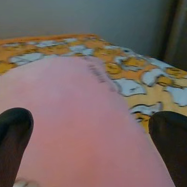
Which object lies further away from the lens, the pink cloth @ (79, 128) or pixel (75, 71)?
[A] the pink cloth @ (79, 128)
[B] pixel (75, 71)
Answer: [B]
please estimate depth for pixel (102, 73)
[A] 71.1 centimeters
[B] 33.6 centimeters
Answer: [B]
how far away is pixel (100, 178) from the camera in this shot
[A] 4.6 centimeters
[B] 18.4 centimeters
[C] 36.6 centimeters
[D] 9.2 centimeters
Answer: [B]
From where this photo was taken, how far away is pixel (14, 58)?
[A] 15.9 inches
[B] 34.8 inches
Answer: [B]
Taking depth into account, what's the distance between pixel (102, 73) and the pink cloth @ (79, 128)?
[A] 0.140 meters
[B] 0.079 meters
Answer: [A]
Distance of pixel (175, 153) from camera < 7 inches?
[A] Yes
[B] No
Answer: [A]
